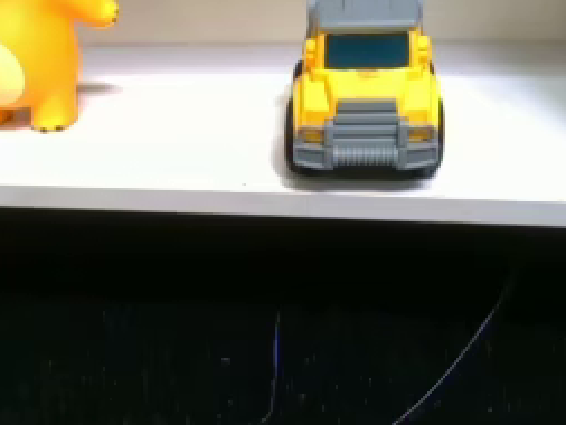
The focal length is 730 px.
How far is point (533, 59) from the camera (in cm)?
40.6
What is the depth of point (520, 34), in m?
0.43
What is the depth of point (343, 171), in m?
0.29
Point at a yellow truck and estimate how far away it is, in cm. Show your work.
Pixel: (365, 106)
Edge pixels: (296, 68), (434, 73)
Span in the image = √((434 − 296)² + (73 − 68)²) = 138 px
Actual span ≈ 5.4 cm
Depth = focal length × actual span ÷ span in the image = 730 × 5.4 ÷ 138 = 28.6 cm
